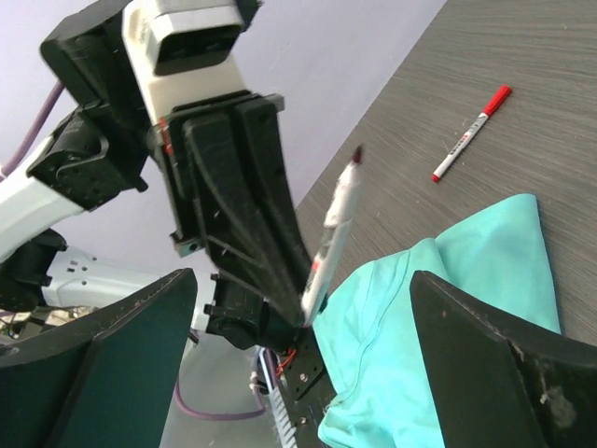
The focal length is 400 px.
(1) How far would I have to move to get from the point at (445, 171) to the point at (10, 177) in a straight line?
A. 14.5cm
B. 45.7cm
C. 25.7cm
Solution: B.
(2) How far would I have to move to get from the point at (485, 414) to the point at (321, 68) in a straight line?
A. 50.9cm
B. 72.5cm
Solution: B.
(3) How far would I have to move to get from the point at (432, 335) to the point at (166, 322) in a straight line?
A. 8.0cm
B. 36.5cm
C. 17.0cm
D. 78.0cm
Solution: A.
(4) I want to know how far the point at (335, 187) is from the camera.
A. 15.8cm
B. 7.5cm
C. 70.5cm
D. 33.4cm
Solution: C.
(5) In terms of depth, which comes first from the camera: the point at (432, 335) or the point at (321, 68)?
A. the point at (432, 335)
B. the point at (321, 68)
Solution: A.
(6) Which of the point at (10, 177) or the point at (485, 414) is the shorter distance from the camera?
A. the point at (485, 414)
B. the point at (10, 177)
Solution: A.
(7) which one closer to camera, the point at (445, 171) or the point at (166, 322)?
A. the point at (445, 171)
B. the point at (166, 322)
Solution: B.
